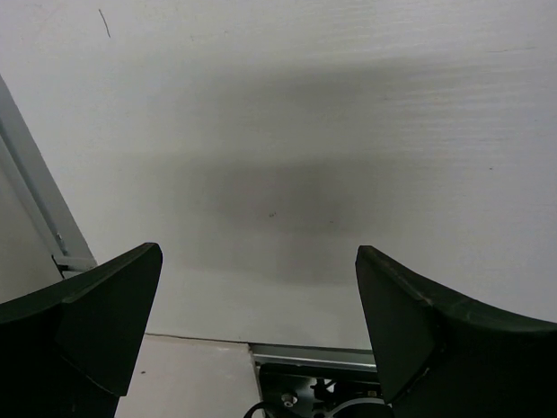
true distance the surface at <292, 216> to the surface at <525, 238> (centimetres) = 14
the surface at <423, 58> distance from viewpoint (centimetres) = 17
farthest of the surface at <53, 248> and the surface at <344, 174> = surface at <53, 248>
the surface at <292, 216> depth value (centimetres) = 23
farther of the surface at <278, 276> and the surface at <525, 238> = surface at <278, 276>
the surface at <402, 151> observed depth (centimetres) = 19
